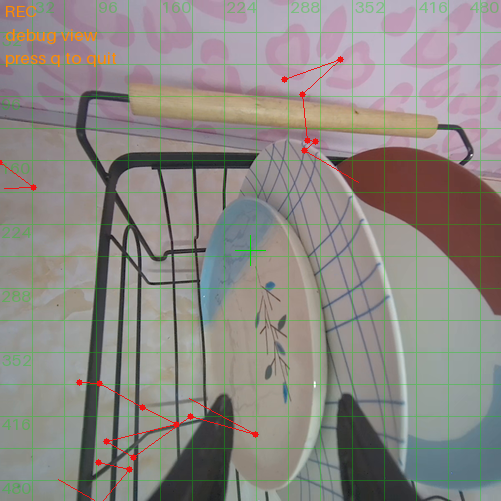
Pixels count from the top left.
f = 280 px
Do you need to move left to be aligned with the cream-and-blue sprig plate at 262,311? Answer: Yes.
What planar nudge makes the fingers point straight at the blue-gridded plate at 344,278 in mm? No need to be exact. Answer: Right by 28 millimeters / up by 22 millimeters.
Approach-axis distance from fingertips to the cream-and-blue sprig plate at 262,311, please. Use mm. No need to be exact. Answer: Approx. 94 millimeters.
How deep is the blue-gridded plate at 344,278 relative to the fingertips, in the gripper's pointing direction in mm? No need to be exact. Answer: Approx. 44 millimeters.
